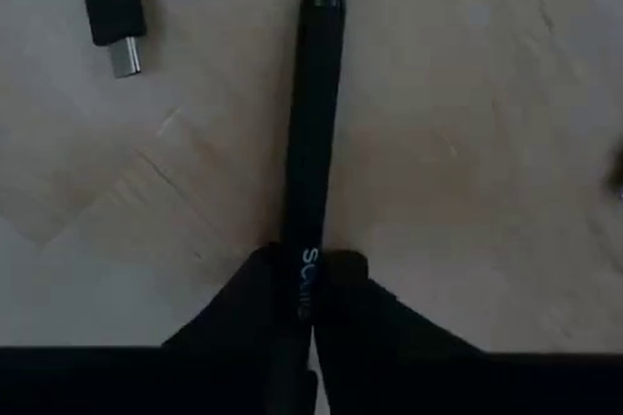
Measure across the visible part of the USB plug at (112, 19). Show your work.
True size ≈ 1.1 cm
Edges: (90, 24), (144, 13)
Size in pixels = √((144 - 90)² + (24 - 13)²) = 55 px
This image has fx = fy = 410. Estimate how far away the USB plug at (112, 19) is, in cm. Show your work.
Distance = focal length · true size / size in pixels = 410 · 1.1 / 55 = 8.2 cm
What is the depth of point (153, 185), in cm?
9.0
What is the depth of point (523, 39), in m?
0.082
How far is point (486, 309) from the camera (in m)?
0.101
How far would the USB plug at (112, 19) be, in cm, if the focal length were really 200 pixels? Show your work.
Distance = focal length · true size / size in pixels = 200 · 1.1 / 55 = 4.0 cm
